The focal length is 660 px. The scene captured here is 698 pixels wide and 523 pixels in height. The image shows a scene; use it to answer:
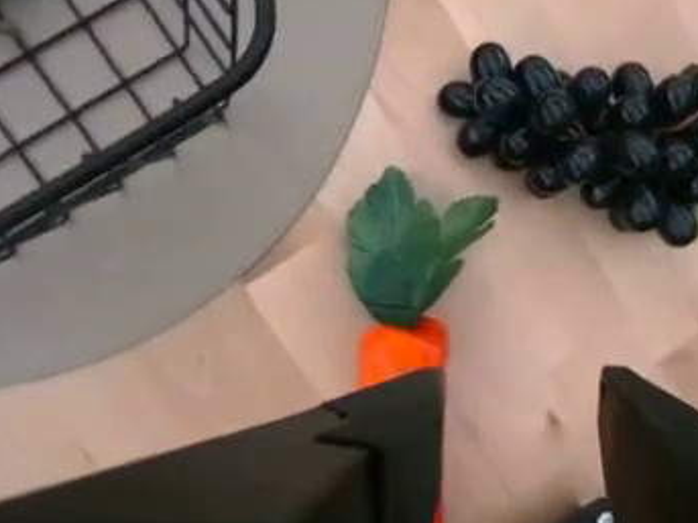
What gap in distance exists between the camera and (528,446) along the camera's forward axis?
0.280 meters

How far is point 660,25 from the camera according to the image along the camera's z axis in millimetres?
279

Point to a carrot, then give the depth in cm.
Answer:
(403,353), 25.8 cm

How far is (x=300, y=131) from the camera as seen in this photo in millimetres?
285

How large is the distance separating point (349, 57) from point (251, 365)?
0.444ft

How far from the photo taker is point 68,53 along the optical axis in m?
0.285

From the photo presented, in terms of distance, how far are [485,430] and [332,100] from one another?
15.5 cm

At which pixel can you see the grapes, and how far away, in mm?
(629, 153), 242 mm

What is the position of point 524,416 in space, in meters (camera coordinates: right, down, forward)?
(0.077, 0.068, 0.280)

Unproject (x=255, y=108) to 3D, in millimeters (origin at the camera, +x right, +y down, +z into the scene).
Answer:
(-37, -63, 285)

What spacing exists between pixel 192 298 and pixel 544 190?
0.502 feet

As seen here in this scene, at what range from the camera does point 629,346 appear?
10.91 inches

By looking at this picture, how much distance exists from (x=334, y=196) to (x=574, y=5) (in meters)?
0.133

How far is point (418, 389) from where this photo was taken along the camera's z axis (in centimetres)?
8.6

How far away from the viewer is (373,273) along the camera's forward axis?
0.860ft

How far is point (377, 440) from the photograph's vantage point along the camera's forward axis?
0.065m
